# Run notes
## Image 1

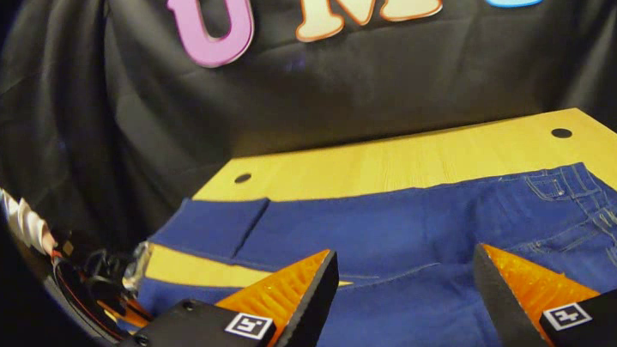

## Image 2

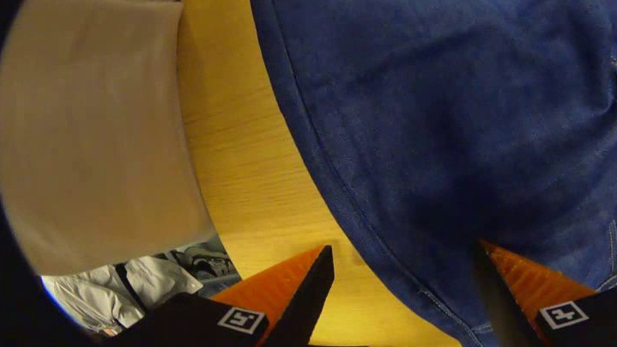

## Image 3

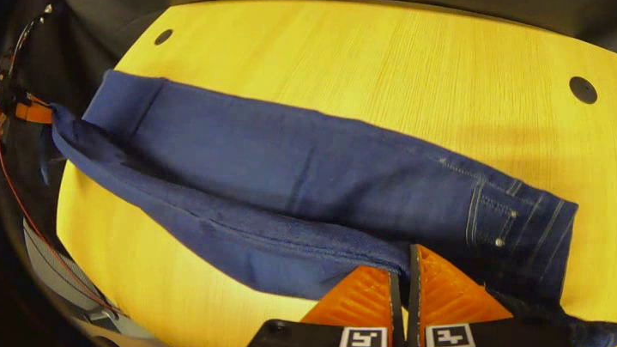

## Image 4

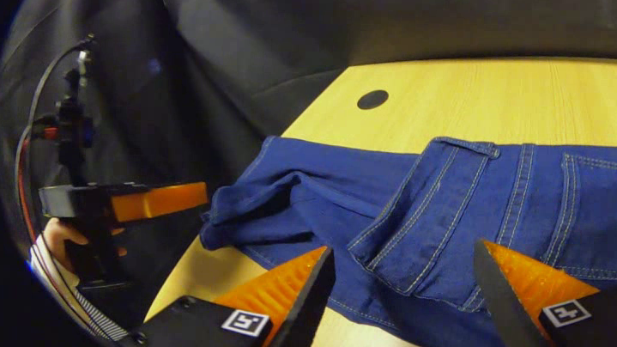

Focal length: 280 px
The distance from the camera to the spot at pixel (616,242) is 10.9 centimetres.
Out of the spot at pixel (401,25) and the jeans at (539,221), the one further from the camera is the spot at pixel (401,25).
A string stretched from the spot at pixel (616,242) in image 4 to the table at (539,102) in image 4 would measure 25.1 centimetres.
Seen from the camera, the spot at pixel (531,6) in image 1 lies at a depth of 40.4 centimetres.
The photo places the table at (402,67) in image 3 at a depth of 34.9 centimetres.
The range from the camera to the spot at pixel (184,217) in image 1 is 69.6 centimetres.
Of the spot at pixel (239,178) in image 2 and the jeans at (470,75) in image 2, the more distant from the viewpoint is the spot at pixel (239,178) in image 2.
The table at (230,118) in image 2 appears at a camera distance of 16.3 centimetres.
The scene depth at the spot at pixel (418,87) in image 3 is 33.1 centimetres.
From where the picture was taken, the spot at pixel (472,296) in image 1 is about 25.8 centimetres away.
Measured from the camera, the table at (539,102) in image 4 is 26.2 centimetres away.
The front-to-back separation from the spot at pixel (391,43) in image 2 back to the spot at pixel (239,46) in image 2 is 3.0 centimetres.
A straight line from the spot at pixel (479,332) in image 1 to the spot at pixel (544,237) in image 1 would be 17.8 centimetres long.
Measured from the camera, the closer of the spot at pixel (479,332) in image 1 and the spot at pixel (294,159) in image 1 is the spot at pixel (479,332) in image 1.
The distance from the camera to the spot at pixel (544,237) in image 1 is 26.2 centimetres.
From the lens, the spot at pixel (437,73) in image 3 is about 33.1 centimetres away.
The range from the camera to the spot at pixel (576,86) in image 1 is 50.0 centimetres.
